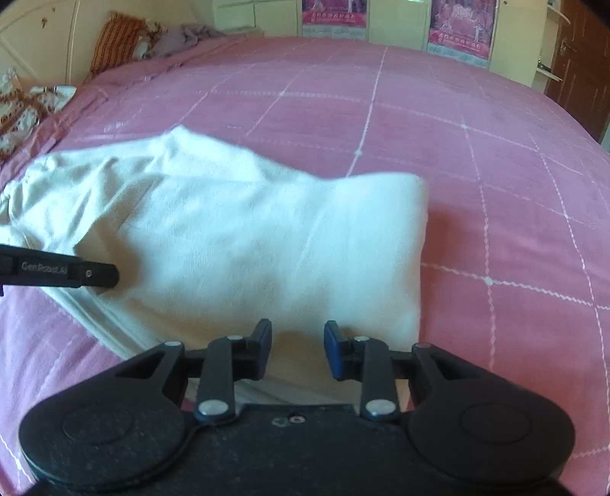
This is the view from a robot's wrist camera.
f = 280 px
[request] Check whether the camera can see a pink checked bedspread.
[reply] yes
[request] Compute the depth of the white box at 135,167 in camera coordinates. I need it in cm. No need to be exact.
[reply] no white box in this image
[request] What's the range from the camera to the point at 125,121? I need it in cm. No need to be exact.
[reply] approx. 45 cm
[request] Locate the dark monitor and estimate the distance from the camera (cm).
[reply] no dark monitor visible
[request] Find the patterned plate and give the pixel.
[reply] patterned plate not found
